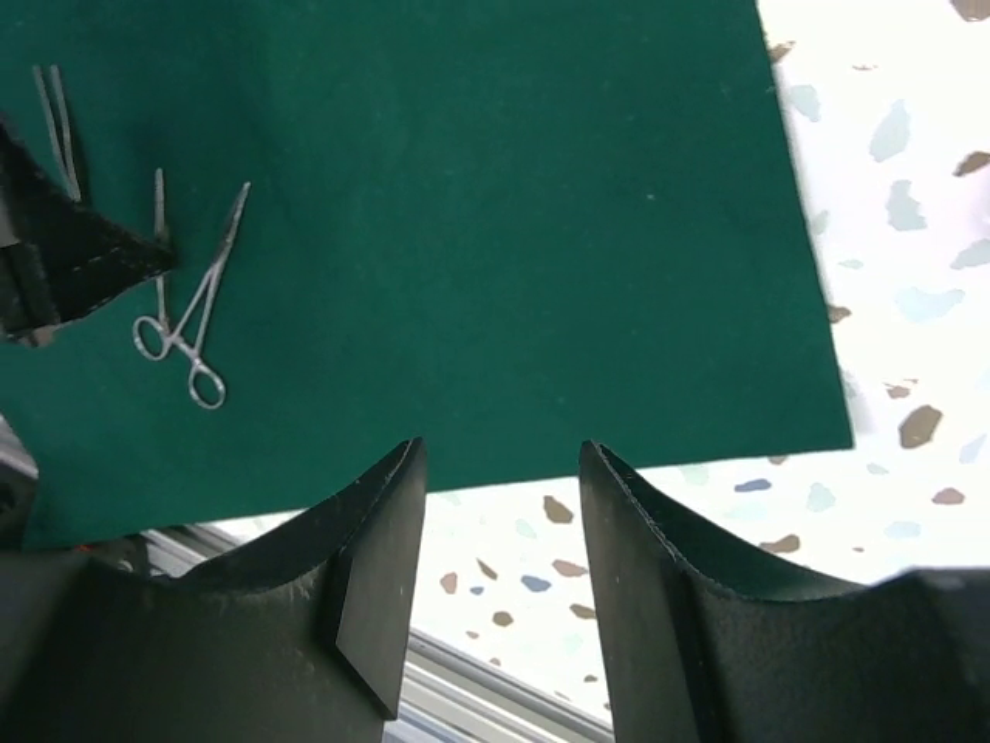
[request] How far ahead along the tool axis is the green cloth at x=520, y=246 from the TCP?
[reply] About 5.3 inches
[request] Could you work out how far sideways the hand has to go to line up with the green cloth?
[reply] 0.3 inches to the right
